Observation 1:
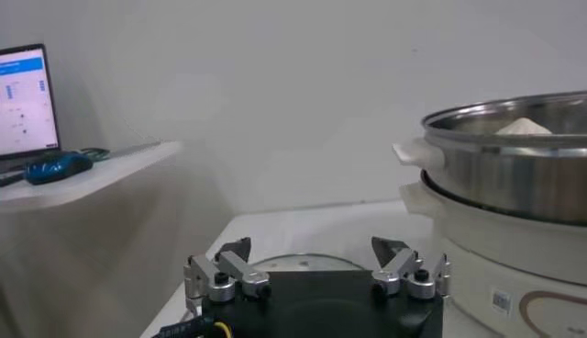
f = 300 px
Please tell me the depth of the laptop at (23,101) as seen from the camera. 0.682 meters
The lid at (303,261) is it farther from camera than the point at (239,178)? Nope
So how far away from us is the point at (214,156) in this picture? 0.733 meters
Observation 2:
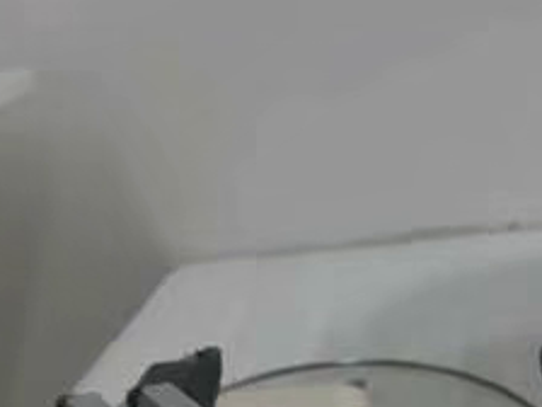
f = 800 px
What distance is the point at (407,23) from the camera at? 0.660 meters
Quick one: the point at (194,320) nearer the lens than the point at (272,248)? Yep
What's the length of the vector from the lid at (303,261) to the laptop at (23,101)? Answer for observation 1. 0.730 meters
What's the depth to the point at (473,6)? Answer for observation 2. 0.644 meters
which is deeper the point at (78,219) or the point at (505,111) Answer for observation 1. The point at (78,219)
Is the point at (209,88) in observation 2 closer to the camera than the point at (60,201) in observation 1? Nope
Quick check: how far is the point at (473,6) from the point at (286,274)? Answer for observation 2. 0.278 meters
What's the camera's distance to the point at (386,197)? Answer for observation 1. 0.707 meters
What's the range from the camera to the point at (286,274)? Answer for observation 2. 0.700 meters
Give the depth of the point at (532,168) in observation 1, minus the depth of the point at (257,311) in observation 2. -0.403 meters
